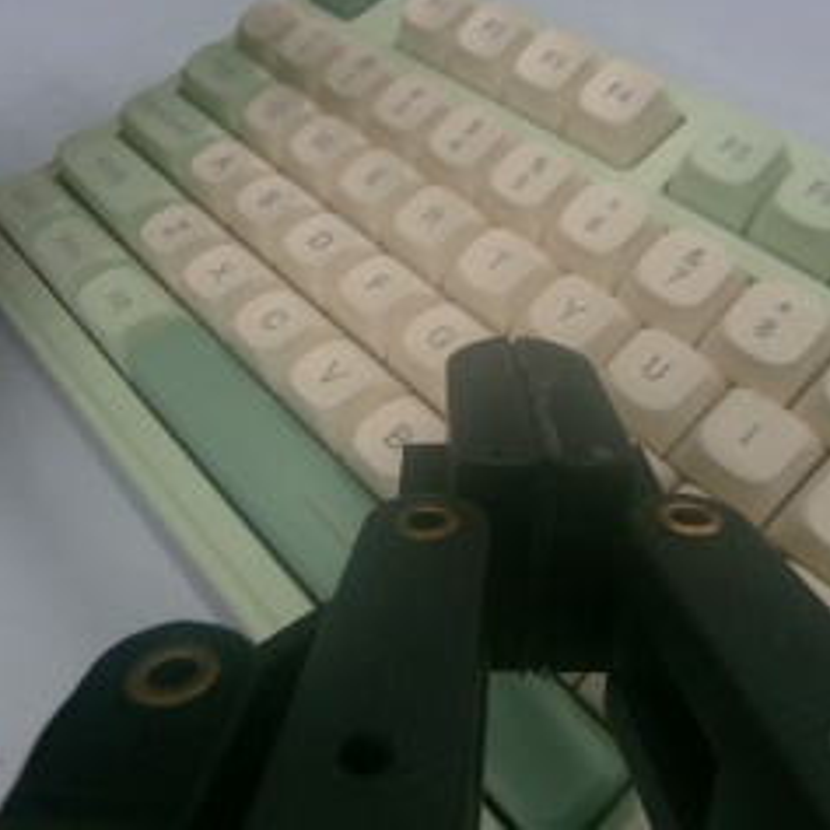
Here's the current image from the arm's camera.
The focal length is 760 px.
What depth would a depth sensor at the camera report for the cream letter key @ 488,274 (cm)? A rough figure will do. Spell it out. Fourteen centimetres.
Width of the cream letter key @ 488,274 please. Report lengths in cm. A rough figure will do. Spell it out. Two centimetres.
